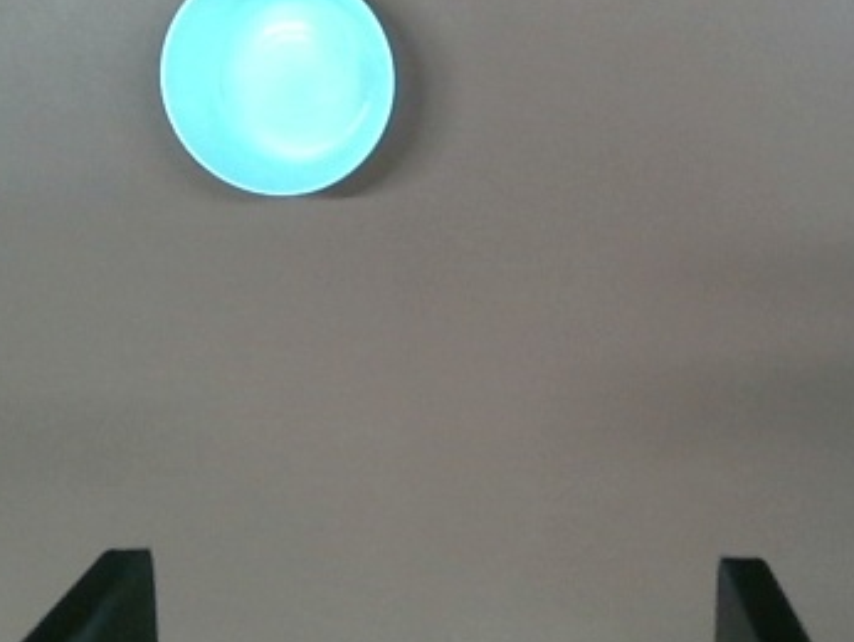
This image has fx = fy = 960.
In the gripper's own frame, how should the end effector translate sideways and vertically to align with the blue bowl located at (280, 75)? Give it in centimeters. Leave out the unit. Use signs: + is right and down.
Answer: -11.1, -10.0
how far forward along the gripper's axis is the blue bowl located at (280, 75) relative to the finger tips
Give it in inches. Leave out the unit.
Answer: 15.0
